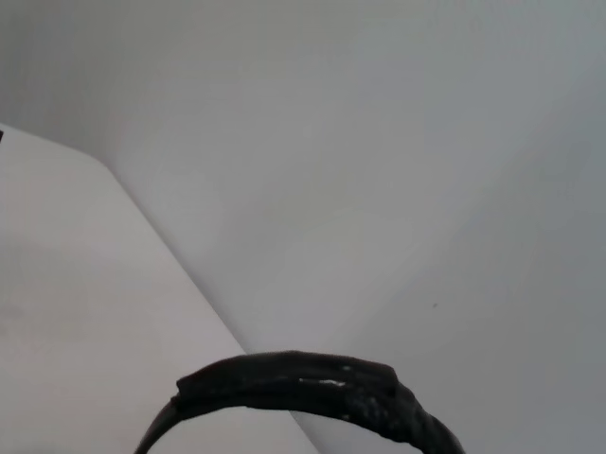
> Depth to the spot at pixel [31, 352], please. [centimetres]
Approx. 36.0 cm
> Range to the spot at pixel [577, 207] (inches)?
Approx. 15.9 in
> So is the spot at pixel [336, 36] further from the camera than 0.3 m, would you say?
Yes
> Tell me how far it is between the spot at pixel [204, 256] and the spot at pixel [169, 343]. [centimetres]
Approx. 14.7 cm
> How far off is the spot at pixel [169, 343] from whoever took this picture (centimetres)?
Approx. 46.4 cm
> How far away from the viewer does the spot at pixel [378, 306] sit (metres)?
Approx. 0.475 m
